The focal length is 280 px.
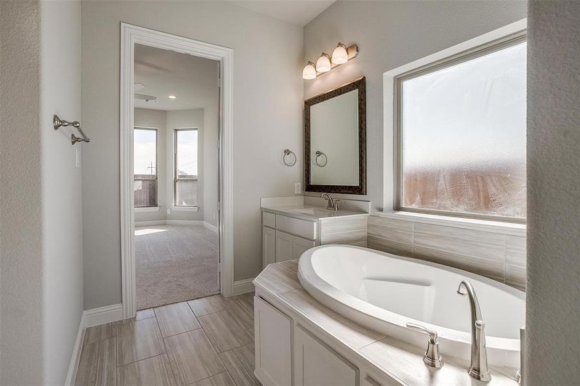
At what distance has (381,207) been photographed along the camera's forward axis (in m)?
2.26

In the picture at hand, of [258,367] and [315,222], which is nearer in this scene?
[258,367]

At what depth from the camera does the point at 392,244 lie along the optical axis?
2107mm

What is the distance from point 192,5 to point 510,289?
3068 mm

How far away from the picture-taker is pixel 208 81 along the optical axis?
4.61 metres

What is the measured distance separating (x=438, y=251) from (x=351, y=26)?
2.04 m

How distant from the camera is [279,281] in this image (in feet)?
4.79

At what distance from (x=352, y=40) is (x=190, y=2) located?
1.47 m

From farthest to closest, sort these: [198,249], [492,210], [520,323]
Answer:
[198,249] > [492,210] > [520,323]

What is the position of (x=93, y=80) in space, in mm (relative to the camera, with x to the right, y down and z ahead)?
(-1479, -846, 2098)

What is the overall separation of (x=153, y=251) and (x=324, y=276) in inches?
136

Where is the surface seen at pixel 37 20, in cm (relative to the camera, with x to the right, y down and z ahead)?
(-87, -59, 96)

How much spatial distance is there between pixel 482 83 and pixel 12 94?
2293 mm

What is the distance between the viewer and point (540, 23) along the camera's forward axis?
0.44 m

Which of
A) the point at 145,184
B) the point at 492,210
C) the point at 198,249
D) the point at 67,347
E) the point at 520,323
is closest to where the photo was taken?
the point at 520,323

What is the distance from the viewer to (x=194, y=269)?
135 inches

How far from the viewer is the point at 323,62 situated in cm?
263

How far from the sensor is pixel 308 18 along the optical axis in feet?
9.61

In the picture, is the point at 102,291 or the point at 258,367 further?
the point at 102,291

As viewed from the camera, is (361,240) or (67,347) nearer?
(67,347)

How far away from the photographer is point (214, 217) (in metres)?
5.73

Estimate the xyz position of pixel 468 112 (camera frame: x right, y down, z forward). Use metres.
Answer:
(1.15, -0.52, 1.80)

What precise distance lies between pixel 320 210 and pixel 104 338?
1.93 m
